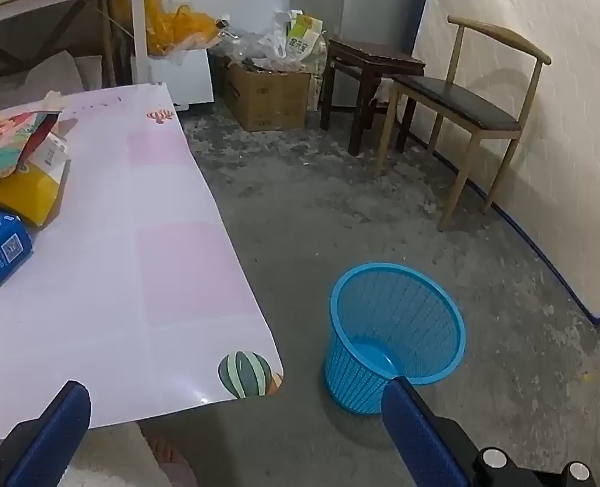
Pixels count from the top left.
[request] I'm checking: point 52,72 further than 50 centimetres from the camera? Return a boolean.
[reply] True
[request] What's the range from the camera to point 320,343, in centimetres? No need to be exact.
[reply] 78 centimetres.
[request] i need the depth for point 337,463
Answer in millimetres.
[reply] 575 millimetres.
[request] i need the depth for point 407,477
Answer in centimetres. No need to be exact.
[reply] 57 centimetres.
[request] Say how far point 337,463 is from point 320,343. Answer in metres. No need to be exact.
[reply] 0.27 metres.
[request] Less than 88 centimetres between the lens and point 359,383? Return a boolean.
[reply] True
